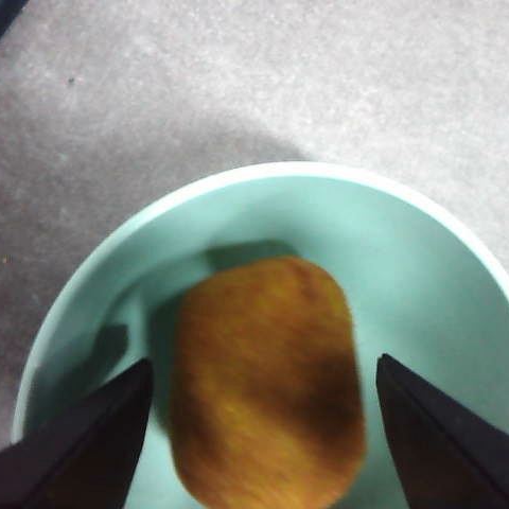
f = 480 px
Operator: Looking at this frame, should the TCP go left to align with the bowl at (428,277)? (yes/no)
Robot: No
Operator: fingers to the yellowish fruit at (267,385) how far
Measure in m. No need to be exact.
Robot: 0.01
